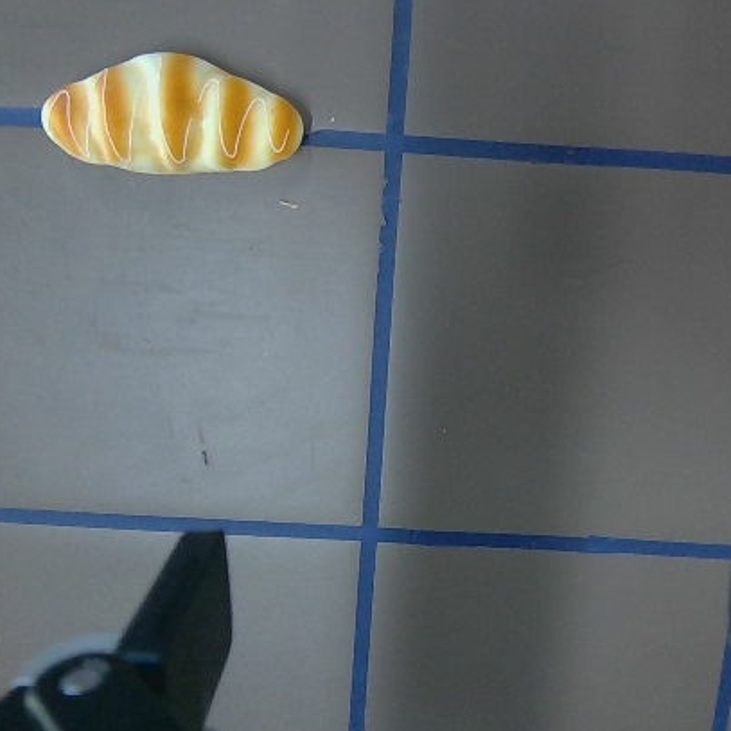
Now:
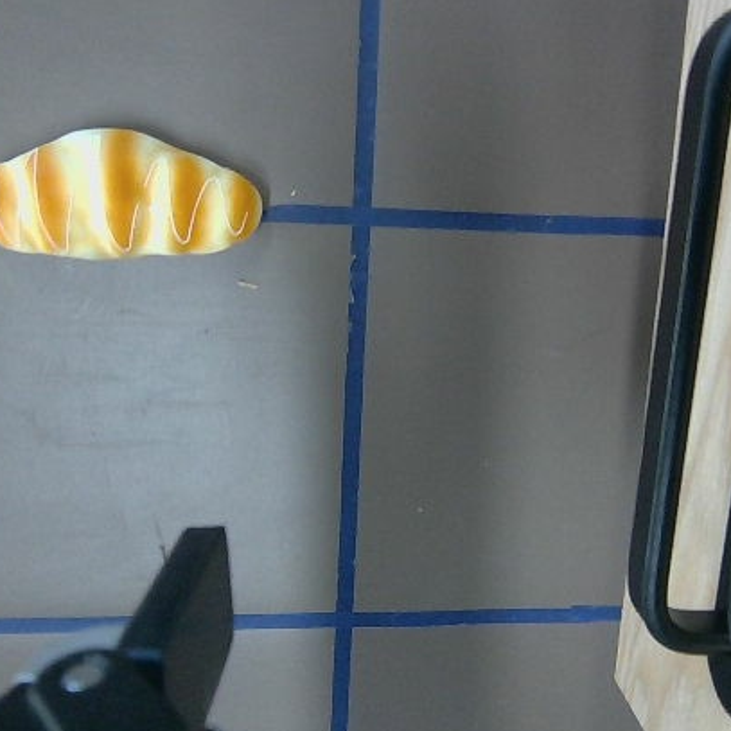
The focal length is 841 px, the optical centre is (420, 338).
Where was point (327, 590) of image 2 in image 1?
[354, 503]
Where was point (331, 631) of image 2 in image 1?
[356, 544]
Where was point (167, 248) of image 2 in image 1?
[217, 163]
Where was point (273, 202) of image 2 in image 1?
[314, 127]
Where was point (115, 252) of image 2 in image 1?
[171, 164]
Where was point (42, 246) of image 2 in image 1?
[108, 157]
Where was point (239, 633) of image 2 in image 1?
[271, 541]
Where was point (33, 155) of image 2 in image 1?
[103, 73]
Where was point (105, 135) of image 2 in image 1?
[165, 56]
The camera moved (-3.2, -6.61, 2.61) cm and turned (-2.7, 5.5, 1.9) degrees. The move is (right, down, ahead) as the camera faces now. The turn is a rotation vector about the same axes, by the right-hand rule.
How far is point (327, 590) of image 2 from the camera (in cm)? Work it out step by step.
Same point in image 1: (354, 503)
Lens distortion: small
With the camera's turn undone = (354, 503) rotated by (2.7, -5.5, -1.9) degrees = (278, 467)
Parallax in y = 467 - 590 = -123 px
Pixels from centre = 467 - 338 = 129 px
Depth = (focal length × move down - pixels from centre × move ahead) / parallax = (841 × (-6.61) - 129 × 2.61) / (-123) = (-5559.01 - 336.69) / (-123) = -5895.7 / (-123) = 47.9 cm
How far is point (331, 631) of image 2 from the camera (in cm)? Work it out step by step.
Same point in image 1: (356, 544)
Lens distortion: small
With the camera's turn undone = (356, 544) rotated by (2.7, -5.5, -1.9) degrees = (281, 508)
Parallax in y = 508 - 631 = -123 px
Pixels from centre = 508 - 338 = 170 px
Depth = (focal length × move down - pixels from centre × move ahead) / parallax = (841 × (-6.61) - 170 × 2.61) / (-123) = (-5559.01 - 443.7) / (-123) = -6002.71 / (-123) = 48.8 cm
